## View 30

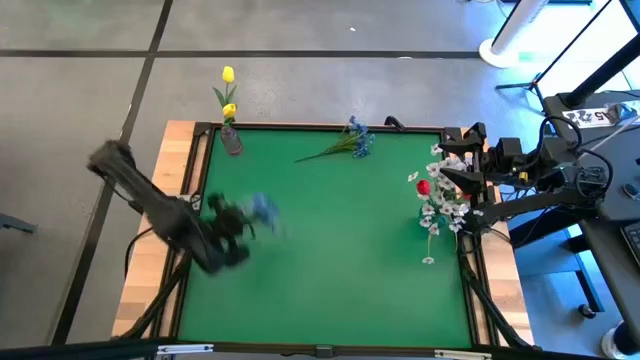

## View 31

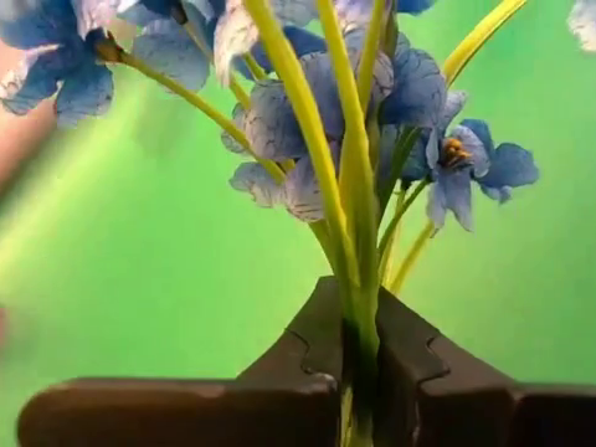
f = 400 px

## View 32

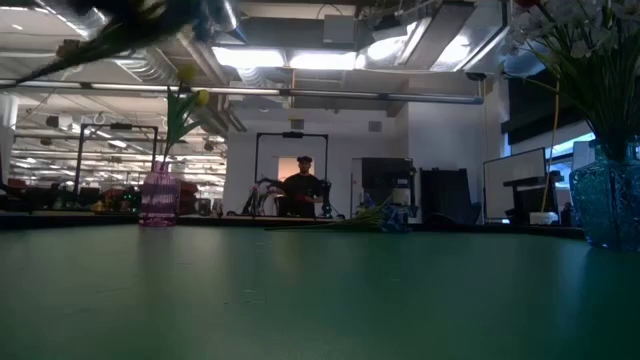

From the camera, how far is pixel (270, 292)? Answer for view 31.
31.3 cm
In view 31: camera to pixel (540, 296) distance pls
27.7 cm
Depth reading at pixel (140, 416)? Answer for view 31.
3.5 cm
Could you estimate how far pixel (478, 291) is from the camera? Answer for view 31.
28.5 cm
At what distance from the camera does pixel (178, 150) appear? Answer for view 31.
37.9 cm
